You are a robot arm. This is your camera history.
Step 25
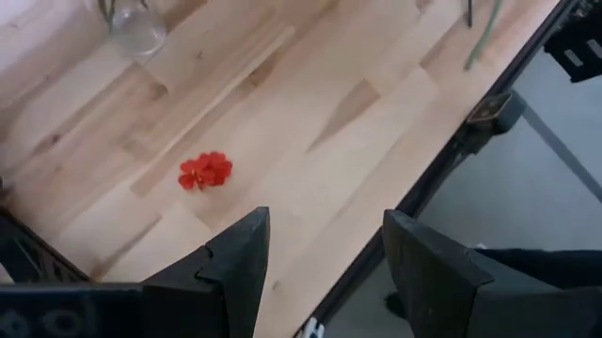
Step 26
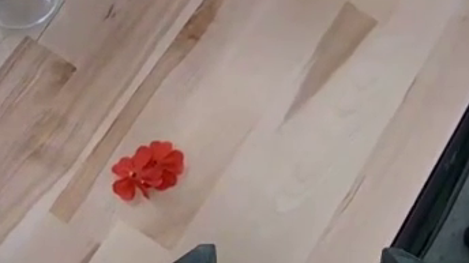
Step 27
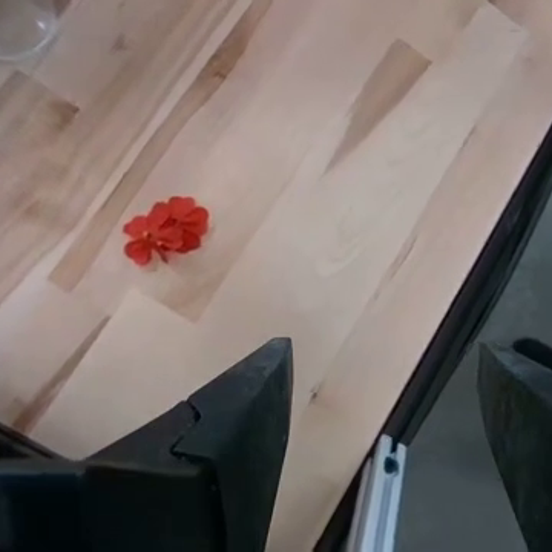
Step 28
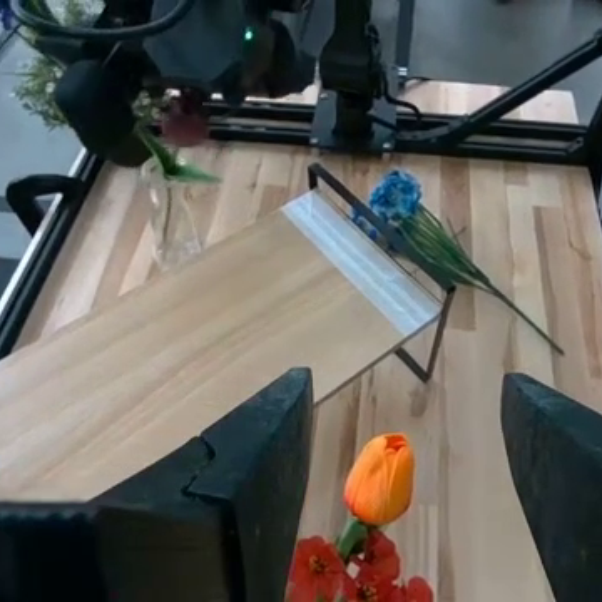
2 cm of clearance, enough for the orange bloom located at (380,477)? no
